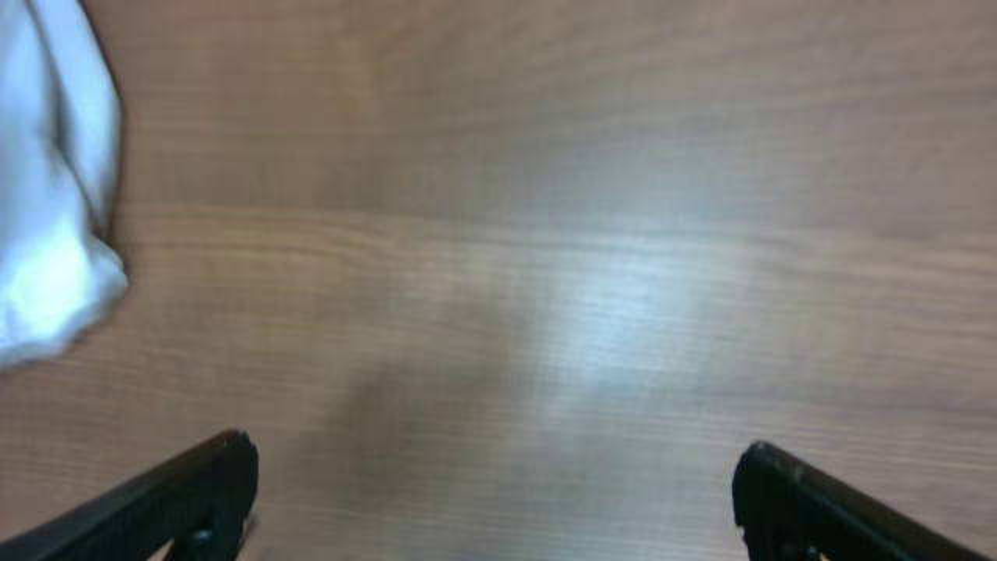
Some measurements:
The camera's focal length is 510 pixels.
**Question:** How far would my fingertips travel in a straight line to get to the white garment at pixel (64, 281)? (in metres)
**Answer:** 0.246 metres in a straight line.

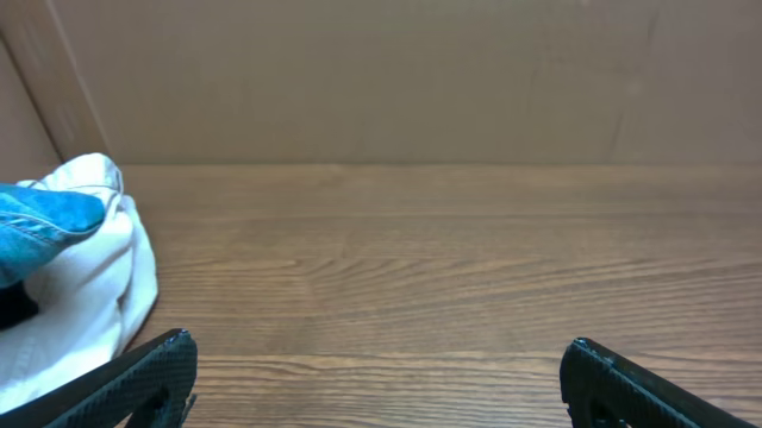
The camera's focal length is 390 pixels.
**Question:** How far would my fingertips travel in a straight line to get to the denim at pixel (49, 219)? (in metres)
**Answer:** 0.219 metres in a straight line.

